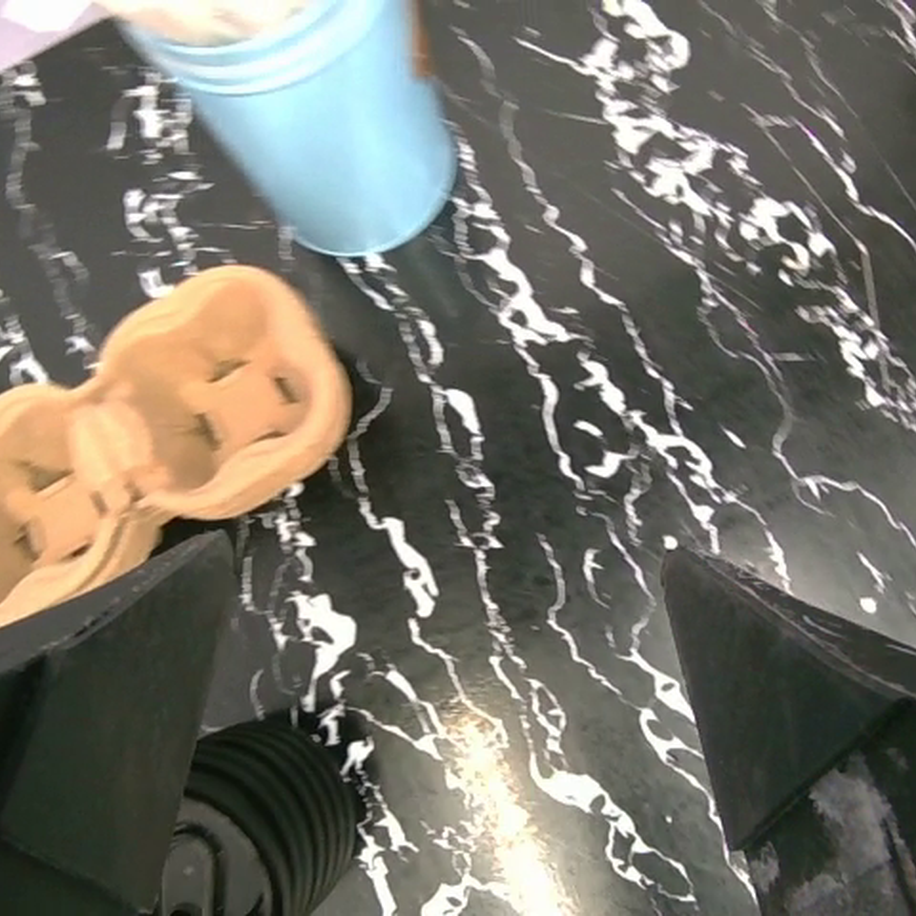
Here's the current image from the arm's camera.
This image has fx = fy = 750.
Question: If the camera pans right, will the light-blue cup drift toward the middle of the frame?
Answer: No.

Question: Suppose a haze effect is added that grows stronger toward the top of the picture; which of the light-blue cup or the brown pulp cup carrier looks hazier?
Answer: The light-blue cup.

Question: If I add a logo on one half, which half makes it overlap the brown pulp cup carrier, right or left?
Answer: Left.

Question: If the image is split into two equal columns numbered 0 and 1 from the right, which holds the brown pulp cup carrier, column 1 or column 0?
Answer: Column 1.

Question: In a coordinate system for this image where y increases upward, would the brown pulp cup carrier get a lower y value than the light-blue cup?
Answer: Yes.

